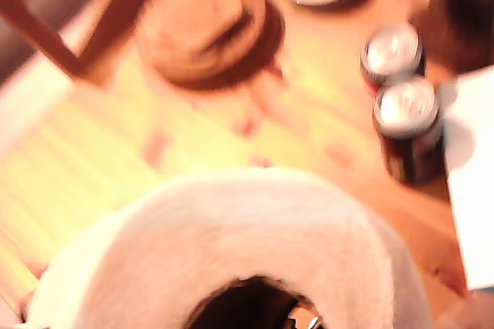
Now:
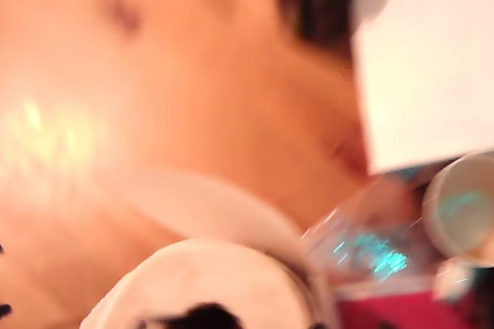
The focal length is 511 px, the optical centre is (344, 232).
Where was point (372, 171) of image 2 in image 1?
[470, 286]
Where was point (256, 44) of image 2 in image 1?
[369, 186]
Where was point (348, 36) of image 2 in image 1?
[445, 177]
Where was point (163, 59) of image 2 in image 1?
hidden
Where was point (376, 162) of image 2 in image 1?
[472, 278]
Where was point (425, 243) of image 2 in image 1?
out of view
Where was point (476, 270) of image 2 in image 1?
out of view
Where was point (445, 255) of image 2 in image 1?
out of view
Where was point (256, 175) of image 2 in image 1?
hidden
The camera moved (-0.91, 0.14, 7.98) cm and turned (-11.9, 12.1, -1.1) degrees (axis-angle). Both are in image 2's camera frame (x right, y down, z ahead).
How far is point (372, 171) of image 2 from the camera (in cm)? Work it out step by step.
Match in image 1: (470, 286)
Lens distortion: small
With the camera's turn undone = (470, 286) rotated by (11.9, -12.1, 1.1) degrees = (359, 180)
Parallax in x = 359 - 372 = -13 px
Pixels from centre = 359 - 344 = 15 px
Depth = (focal length * move right - pixels from centre * move ahead) / parallax = (511 * (-0.91) - 15 * 7.98) / (-13) = (-465.01 - 119.7) / (-13) = -584.71 / (-13) = 45.0 cm
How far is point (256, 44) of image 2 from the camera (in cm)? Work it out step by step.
Match in image 1: (369, 186)
Lens distortion: small
With the camera's turn undone = (369, 186) rotated by (11.9, -12.1, 1.1) degrees = (261, 73)
Parallax in y = 73 - 44 = 29 px
Pixels from centre = 73 - 232 = -159 px
Depth = (focal length * move down - pixels from centre * move ahead) / parallax = (511 * 0.14 - (-159) * 7.98) / 29 = (71.54 - (-1268.82)) / 29 = 1340.36 / 29 = 46.2 cm
